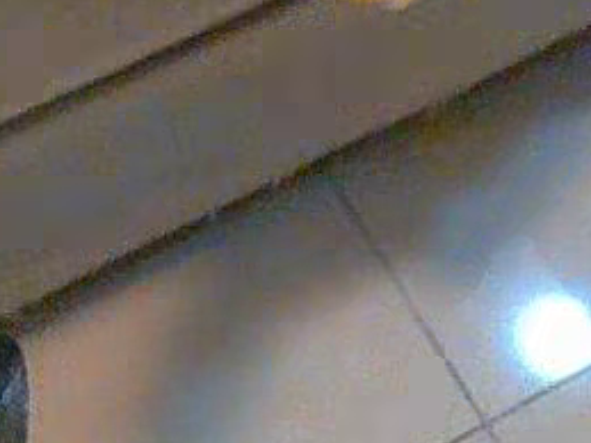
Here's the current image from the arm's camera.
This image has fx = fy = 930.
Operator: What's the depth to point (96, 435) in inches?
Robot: 27.1
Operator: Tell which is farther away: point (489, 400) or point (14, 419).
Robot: point (489, 400)
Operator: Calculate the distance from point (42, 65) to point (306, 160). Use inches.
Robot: 12.5
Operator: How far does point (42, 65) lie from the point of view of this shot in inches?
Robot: 18.9
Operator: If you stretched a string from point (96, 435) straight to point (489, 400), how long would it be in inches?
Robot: 11.8
